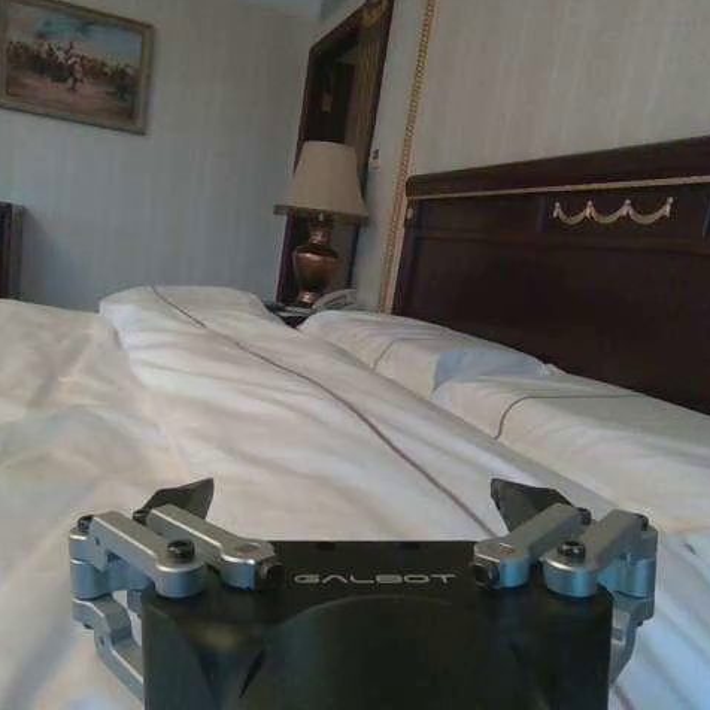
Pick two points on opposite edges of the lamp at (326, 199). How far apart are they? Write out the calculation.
Physical span ≈ 58.9 cm
Opposite edges: (294, 271), (350, 147)
Apparent span = √((350 − 294)² + (271 − 147)²) = 136 px
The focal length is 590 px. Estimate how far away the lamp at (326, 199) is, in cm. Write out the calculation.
Depth = focal length × physical span ÷ apparent span = 590 × 58.9 ÷ 136 = 255.5 cm
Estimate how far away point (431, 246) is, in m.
2.093
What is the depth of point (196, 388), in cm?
73.5
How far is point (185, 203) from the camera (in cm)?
362.9
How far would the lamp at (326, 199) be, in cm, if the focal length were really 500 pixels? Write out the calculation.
Depth = focal length × physical span ÷ apparent span = 500 × 58.9 ÷ 136 = 216.5 cm
